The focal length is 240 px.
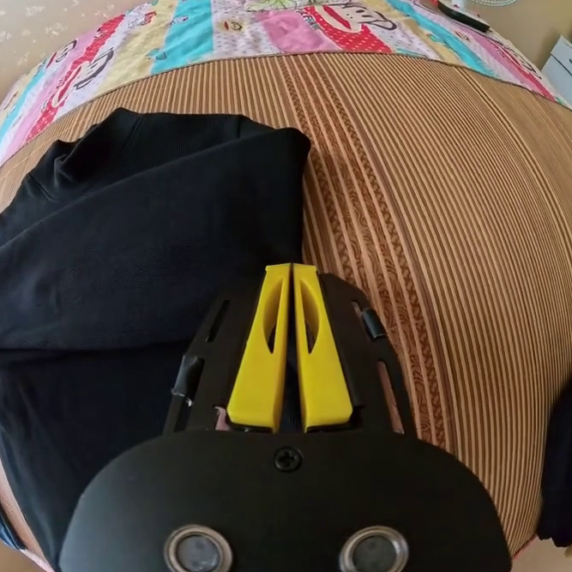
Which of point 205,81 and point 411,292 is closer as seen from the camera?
point 411,292

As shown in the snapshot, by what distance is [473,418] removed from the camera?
0.187 metres

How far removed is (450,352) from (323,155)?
0.258 meters

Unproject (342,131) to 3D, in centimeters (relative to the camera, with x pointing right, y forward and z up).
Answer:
(7.3, 26.4, 19.7)

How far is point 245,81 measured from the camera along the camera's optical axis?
11.60 inches

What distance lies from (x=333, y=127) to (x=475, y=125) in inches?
10.58

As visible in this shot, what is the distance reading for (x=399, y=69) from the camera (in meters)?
0.302

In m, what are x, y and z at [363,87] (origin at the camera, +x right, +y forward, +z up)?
(0.122, 0.286, 0.312)

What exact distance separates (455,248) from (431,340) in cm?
10.9

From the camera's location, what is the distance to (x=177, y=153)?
243 millimetres

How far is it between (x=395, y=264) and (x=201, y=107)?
0.340m

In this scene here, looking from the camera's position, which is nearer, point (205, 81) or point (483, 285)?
point (483, 285)

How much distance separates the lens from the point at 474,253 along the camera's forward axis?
226mm

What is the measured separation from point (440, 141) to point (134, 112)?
0.450m

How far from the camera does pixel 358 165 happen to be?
0.825ft

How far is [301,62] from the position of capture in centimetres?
30.5

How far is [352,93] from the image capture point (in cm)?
28.2

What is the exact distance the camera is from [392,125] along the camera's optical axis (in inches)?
10.46

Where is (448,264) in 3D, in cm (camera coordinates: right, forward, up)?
(17.6, 22.3, 2.1)

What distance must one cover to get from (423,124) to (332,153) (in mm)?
166
